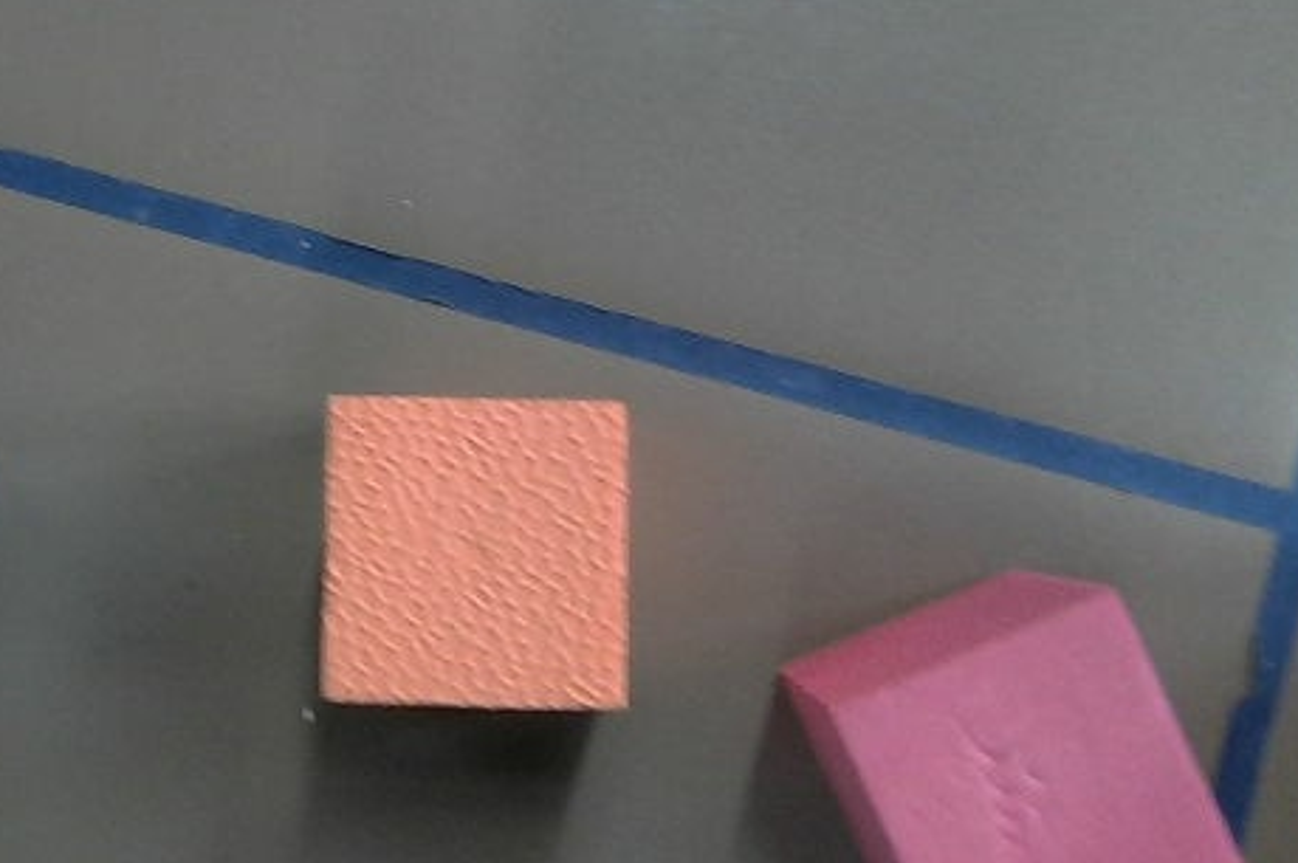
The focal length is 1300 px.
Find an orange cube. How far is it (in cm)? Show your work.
Position in the image: (472, 509)
Edges: (473, 706), (477, 398)
Span in pixels = sqrt((477 - 473)^2 + (706 - 398)^2) = 308 px
Physical span ≈ 6.0 cm
Distance = focal length * physical span / span in pixels = 1300 * 6.0 / 308 = 25.3 cm
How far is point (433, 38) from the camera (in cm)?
32.2
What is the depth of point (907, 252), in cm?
31.2
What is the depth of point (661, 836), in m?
0.311
